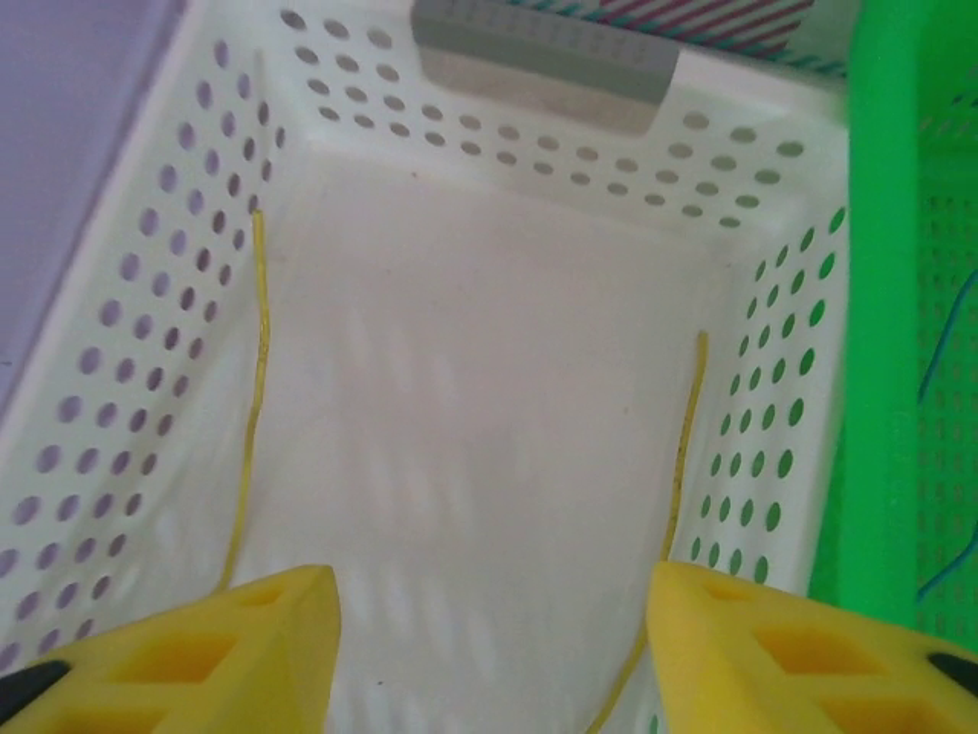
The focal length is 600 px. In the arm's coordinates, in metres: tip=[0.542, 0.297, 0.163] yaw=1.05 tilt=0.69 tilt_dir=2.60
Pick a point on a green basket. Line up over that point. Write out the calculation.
Green basket: pixel (902, 513)
Going straight down, the gripper lands at: (486, 544)
Error right in the picture ≈ 0.094 m
Error up in the picture ≈ 0.011 m
Picture right, in the arm's axes = (cos(yaw), sin(yaw)) = (cos(1.05), sin(1.05)) = (0.498, 0.867)
Picture up, in the arm's axes = (-sin(yaw), cos(yaw)) = (-0.867, 0.498)
Move = error right × picture right + error up × picture up = 0.094 × (0.498, 0.867) + 0.011 × (-0.867, 0.498) = (0.037, 0.087) m
Target = tip + move = (0.542, 0.297) + (0.037, 0.087) = (0.579, 0.384) m
Distance to move = √(0.037² + 0.087²) = 0.095 m
Lined up to begin with (within 0.02 m)? 0.095 ≥ 0.02, so no
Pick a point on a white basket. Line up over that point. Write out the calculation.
White basket: pixel (508, 248)
Going straight down, the gripper lands at: (486, 544)
Error right in the picture ≈ 0.010 m
Error up in the picture ≈ 0.117 m
Picture right, in the arm's axes = (cos(yaw), sin(yaw)) = (cos(1.05), sin(1.05)) = (0.498, 0.867)
Picture up, in the arm's axes = (-sin(yaw), cos(yaw)) = (-0.867, 0.498)
Move = error right × picture right + error up × picture up = 0.010 × (0.498, 0.867) + 0.117 × (-0.867, 0.498) = (-0.096, 0.067) m
Target = tip + move = (0.542, 0.297) + (-0.096, 0.067) = (0.446, 0.364) m
Distance to move = √((-0.096)² + 0.067²) = 0.117 m
Lined up to begin with (within 0.02 m)? 0.117 ≥ 0.02, so no
